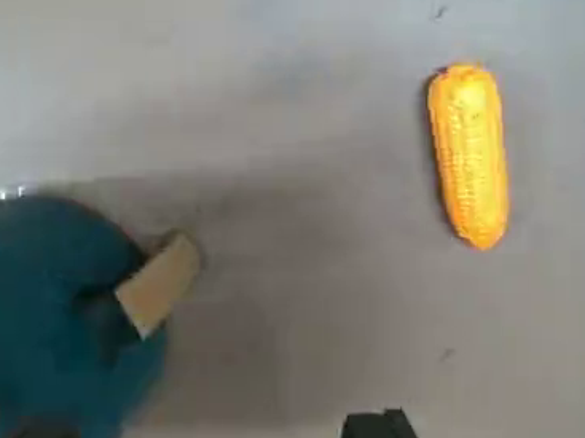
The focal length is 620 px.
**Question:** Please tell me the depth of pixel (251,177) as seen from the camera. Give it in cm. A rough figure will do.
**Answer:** 49 cm.

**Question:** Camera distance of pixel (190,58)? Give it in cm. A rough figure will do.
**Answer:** 46 cm.

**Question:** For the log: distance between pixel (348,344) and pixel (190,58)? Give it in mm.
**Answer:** 265 mm.

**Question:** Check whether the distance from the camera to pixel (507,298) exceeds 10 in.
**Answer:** Yes.

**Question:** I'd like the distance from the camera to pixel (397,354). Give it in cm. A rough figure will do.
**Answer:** 52 cm.

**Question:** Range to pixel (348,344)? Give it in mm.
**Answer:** 519 mm.

